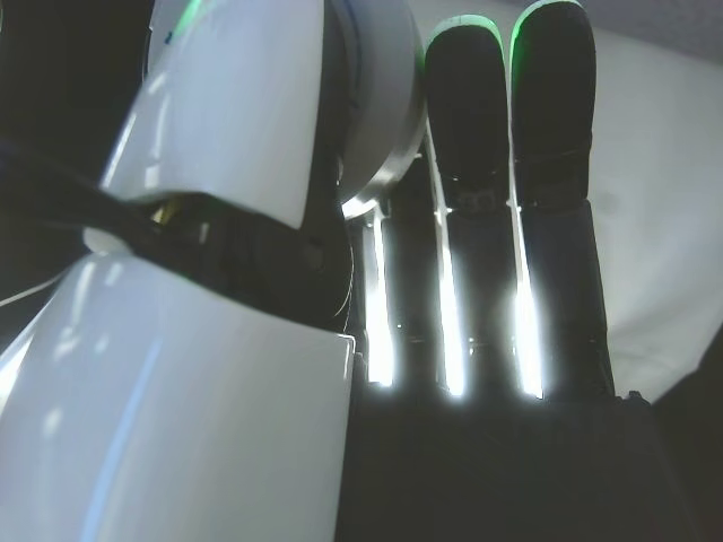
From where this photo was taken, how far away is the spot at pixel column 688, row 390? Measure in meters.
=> Around 0.302 meters.
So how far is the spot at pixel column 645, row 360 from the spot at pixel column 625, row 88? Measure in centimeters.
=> About 23.5 centimeters.
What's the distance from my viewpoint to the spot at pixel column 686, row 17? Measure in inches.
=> Its depth is about 9.7 inches.
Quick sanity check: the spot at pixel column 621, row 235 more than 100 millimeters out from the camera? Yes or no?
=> yes
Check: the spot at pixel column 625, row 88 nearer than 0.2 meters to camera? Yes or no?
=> no
